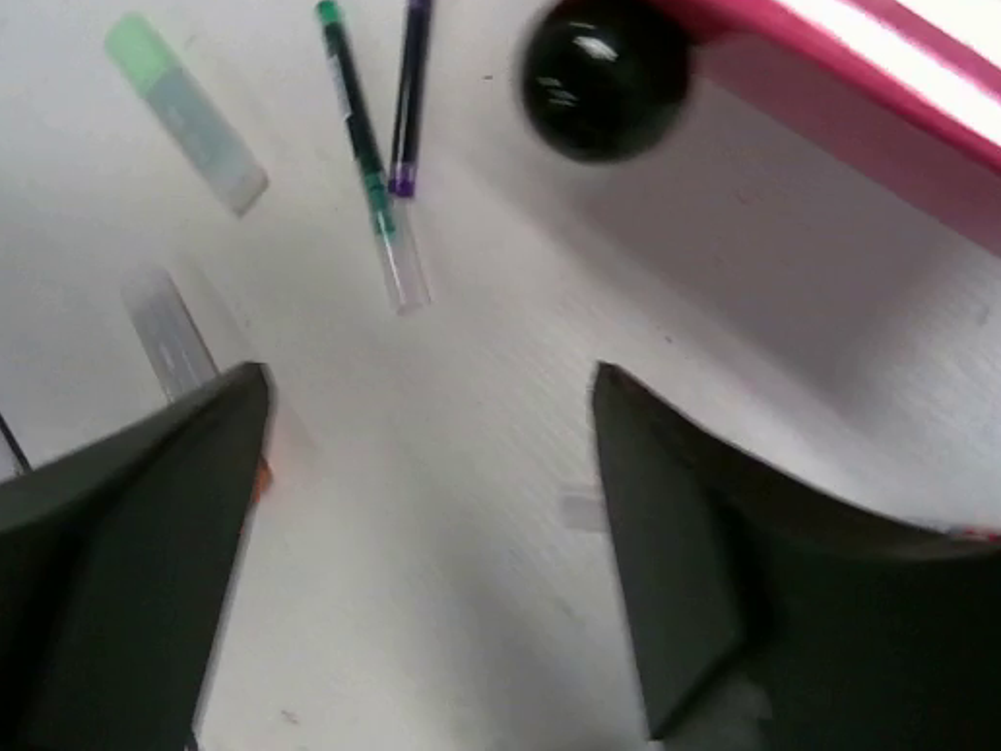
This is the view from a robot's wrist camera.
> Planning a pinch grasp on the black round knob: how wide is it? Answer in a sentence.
It's about 2.8 centimeters across.
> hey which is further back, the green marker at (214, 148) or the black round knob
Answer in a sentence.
I think the green marker.
